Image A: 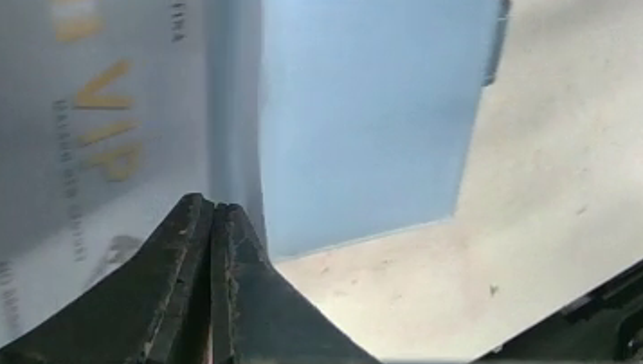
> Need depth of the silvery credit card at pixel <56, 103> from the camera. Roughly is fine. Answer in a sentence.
In camera coordinates, the silvery credit card at pixel <56, 103> has a depth of 145 mm.
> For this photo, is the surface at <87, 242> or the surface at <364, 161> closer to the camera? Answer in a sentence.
Of the surface at <87, 242> and the surface at <364, 161>, the one in front from the camera's view is the surface at <87, 242>.
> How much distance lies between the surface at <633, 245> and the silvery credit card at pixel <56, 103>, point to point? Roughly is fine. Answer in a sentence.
The direct distance between the surface at <633, 245> and the silvery credit card at pixel <56, 103> works out to 305 mm.
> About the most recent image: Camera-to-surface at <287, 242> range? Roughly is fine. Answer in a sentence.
The camera sees the surface at <287, 242> at a depth of 198 mm.
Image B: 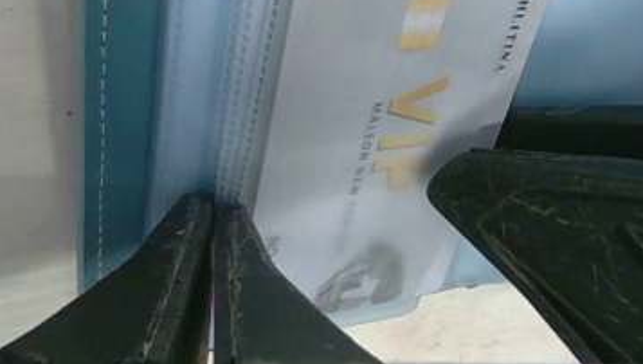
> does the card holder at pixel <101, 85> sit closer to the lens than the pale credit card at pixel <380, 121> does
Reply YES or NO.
YES
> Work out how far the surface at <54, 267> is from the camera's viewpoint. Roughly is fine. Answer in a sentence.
From the look of it, the surface at <54, 267> is 148 mm from the camera.
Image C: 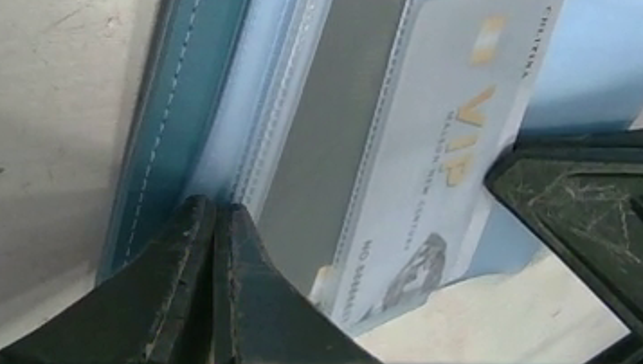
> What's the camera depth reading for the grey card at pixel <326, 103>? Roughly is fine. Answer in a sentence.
The camera sees the grey card at pixel <326, 103> at a depth of 149 mm.
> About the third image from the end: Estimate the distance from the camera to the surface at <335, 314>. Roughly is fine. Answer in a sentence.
Along the camera's viewing axis, the surface at <335, 314> is 252 mm out.
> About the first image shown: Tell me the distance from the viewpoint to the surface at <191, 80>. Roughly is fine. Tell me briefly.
The depth of the surface at <191, 80> is 163 mm.
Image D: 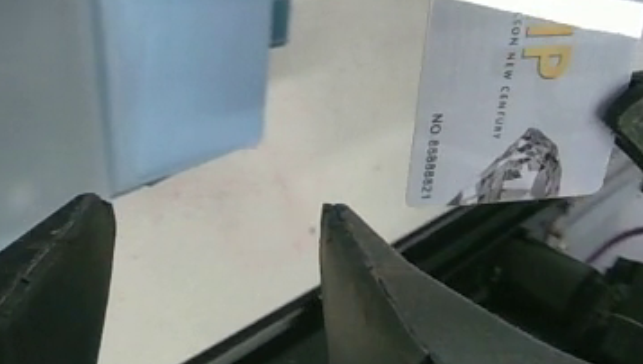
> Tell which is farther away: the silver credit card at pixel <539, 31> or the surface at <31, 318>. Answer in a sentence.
Of the silver credit card at pixel <539, 31> and the surface at <31, 318>, the one sitting further away is the silver credit card at pixel <539, 31>.
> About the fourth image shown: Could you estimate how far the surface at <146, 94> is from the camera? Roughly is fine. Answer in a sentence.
Looking through the camera, the surface at <146, 94> is about 249 mm away.
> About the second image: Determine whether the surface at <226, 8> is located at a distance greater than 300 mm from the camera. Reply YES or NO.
NO
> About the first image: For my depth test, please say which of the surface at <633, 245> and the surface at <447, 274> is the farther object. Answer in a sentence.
Of the surface at <633, 245> and the surface at <447, 274>, the one farther from the camera is the surface at <633, 245>.
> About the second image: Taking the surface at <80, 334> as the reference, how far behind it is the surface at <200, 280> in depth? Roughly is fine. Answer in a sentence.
Along the optical axis, the surface at <200, 280> is offset behind the surface at <80, 334> by 36 mm.
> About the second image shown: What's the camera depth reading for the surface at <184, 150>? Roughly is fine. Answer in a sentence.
The surface at <184, 150> has a depth from the camera of 139 mm.
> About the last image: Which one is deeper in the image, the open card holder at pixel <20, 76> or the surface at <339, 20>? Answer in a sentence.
As for the surface at <339, 20> and the open card holder at pixel <20, 76>, the farther away is the surface at <339, 20>.
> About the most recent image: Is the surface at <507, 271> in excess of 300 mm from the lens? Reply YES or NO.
YES
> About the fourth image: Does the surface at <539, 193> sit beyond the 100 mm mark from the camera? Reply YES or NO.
YES
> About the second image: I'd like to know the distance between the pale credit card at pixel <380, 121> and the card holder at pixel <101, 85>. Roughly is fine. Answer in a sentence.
The distance separating the pale credit card at pixel <380, 121> and the card holder at pixel <101, 85> is roughly 53 mm.
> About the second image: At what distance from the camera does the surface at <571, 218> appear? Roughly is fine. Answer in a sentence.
The z-distance from the camera to the surface at <571, 218> is 148 mm.
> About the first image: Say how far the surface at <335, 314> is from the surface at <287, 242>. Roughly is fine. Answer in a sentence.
distance from the surface at <335, 314> to the surface at <287, 242> is roughly 62 mm
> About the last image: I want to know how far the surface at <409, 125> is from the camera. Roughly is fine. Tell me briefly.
The camera depth at the surface at <409, 125> is 413 mm.
